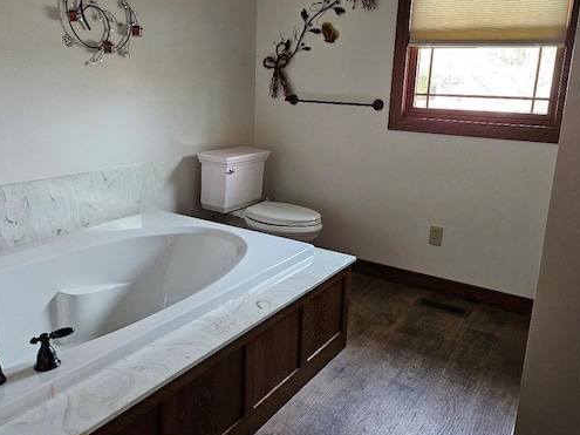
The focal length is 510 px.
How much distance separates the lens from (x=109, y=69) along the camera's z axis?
244 centimetres

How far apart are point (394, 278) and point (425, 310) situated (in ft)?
1.30

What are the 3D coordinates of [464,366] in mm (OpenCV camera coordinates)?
(778, 663, 2315)

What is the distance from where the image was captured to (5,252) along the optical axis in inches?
81.2

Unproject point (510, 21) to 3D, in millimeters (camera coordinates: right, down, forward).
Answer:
(1106, -984, 2547)

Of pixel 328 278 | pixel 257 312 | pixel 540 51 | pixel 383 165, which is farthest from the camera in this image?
pixel 383 165

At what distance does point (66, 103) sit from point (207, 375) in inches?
57.9

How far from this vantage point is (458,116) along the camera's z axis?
2838 millimetres

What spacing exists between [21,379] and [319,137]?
2388 millimetres

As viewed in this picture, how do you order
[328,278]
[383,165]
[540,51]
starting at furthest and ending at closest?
[383,165] > [540,51] > [328,278]

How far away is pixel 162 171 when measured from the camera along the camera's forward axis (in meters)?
2.86

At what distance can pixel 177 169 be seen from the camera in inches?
117

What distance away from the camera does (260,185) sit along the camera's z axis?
333cm

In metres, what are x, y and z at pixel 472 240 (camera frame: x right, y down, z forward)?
(1.03, 0.13, 2.90)

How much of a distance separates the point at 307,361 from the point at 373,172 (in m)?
1.42

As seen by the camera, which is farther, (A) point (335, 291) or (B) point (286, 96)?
(B) point (286, 96)

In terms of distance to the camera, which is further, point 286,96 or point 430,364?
point 286,96

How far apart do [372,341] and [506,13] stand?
1.77m

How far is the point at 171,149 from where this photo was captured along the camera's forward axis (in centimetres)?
290

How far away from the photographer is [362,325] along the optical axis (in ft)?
8.71

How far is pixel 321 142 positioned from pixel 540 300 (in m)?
1.95

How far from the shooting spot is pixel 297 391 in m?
2.05
